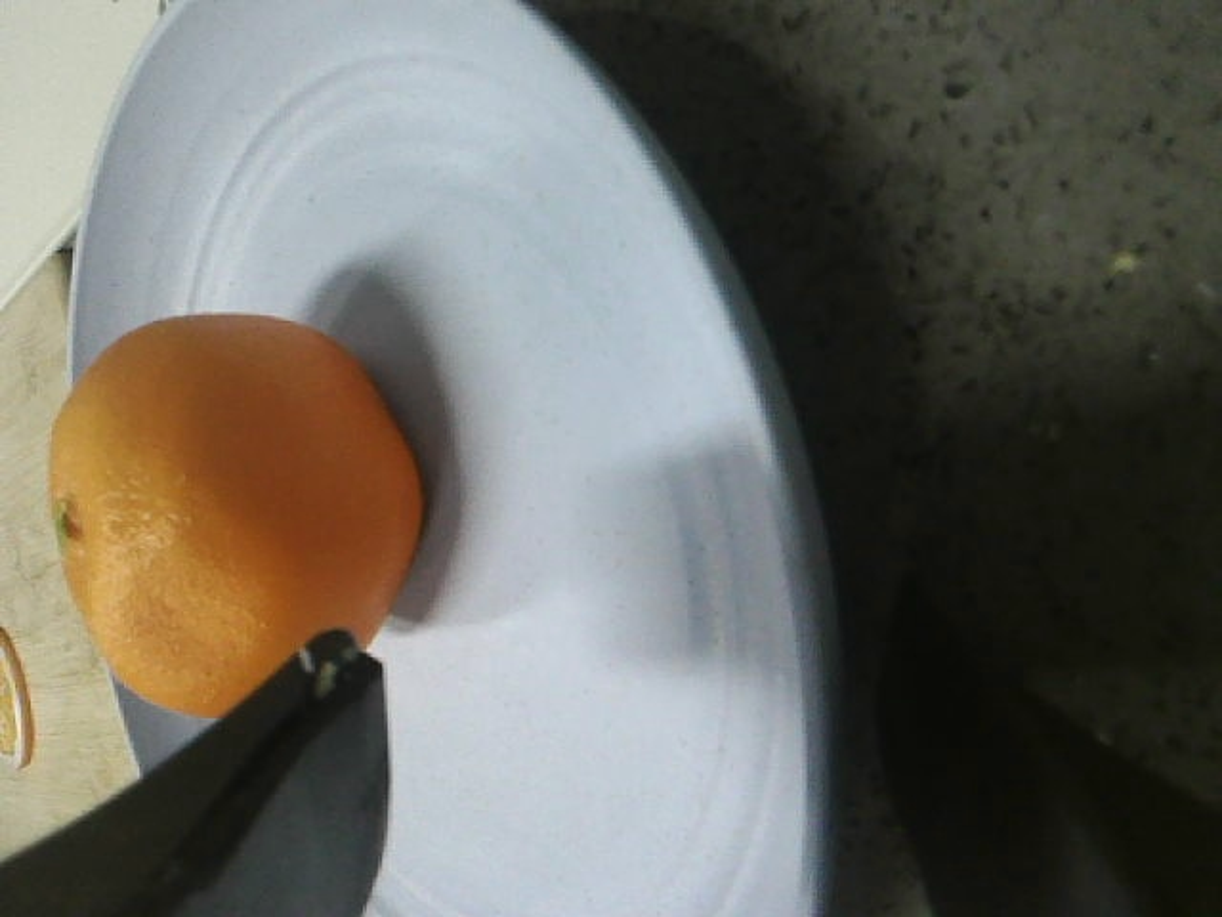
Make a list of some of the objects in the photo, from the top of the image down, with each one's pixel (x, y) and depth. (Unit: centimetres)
orange fruit: [228, 493], 15.2 cm
white plate: [606, 654], 16.3 cm

